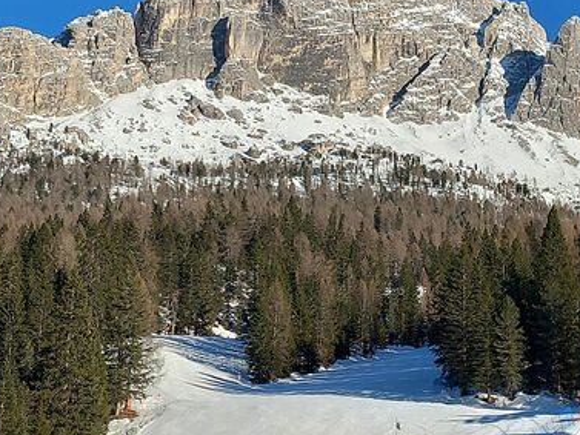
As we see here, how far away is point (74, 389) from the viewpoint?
7309cm

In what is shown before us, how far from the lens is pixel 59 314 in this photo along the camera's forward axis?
253 ft

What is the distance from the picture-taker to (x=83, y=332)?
3074 inches

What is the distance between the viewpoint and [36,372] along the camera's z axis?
243 ft

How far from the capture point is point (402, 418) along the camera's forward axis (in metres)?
78.0

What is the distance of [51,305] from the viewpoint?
80093 millimetres

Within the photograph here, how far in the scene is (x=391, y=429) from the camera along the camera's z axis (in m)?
75.4

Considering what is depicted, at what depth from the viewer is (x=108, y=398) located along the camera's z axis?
3121 inches
